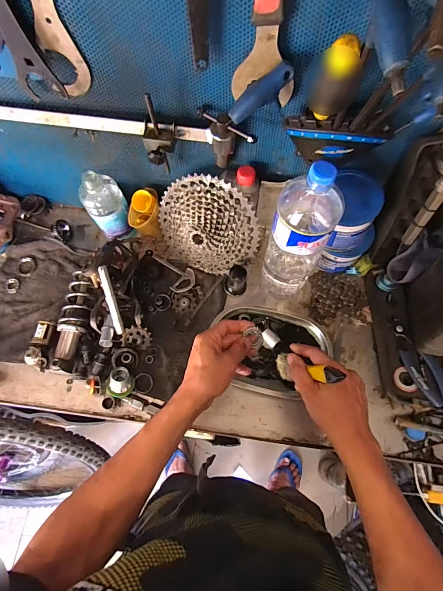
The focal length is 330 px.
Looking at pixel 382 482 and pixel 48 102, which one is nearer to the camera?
pixel 382 482

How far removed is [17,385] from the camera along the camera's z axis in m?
0.599

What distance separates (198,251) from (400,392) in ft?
1.370

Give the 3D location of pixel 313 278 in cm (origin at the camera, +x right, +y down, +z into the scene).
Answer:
(18.7, -3.6, 67.4)

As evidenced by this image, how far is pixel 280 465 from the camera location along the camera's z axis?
125.9cm

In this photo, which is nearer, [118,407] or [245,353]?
[245,353]

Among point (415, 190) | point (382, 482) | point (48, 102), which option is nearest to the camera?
point (382, 482)

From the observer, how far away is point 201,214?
570 mm

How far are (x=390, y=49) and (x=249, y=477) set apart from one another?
132.2 cm

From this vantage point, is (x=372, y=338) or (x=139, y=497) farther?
(x=372, y=338)

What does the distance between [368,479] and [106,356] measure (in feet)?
1.454

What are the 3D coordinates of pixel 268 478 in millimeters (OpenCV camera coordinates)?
(176, 682, 1238)

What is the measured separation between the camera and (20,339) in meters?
0.632

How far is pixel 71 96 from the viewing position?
1.524ft

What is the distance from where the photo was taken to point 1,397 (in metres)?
0.599

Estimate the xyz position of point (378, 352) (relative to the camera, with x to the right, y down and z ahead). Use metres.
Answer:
(0.286, 0.104, 0.604)

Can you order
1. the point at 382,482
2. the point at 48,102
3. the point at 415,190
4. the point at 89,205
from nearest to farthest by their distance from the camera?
1. the point at 382,482
2. the point at 48,102
3. the point at 415,190
4. the point at 89,205

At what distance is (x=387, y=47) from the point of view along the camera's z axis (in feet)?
0.792

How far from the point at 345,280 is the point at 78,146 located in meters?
0.544

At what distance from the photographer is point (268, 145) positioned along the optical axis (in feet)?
1.717

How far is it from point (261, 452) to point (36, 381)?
0.985 metres

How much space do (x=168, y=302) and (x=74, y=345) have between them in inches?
7.39

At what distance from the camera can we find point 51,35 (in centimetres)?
39.7
